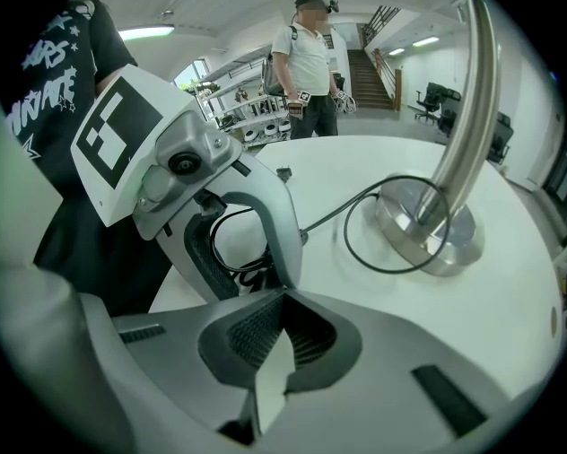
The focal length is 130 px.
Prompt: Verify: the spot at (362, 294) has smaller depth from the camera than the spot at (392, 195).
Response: yes

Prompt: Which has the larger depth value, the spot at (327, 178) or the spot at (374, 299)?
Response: Farther: the spot at (327, 178)

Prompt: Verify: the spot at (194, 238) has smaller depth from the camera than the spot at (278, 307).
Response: no

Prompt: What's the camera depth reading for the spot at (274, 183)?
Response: 4.2 inches from the camera.

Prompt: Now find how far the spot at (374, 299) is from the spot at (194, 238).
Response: 6.7 inches

